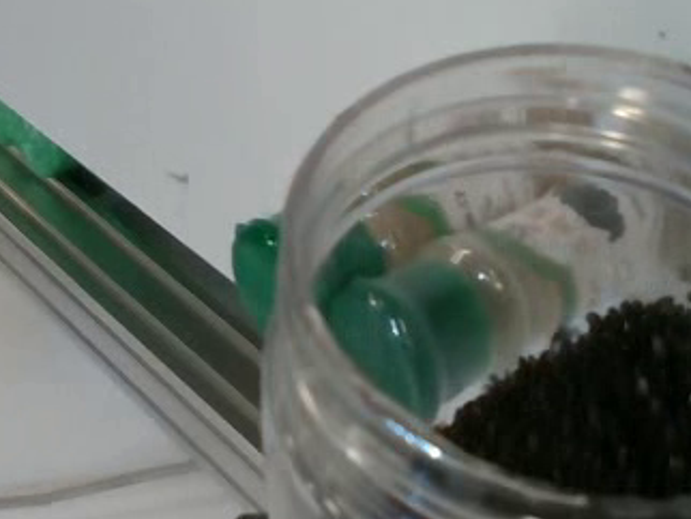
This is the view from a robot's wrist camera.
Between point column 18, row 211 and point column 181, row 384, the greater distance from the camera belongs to point column 18, row 211.
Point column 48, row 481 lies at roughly 73.7 centimeters from the camera.
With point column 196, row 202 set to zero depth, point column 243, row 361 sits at 14.0 centimeters.
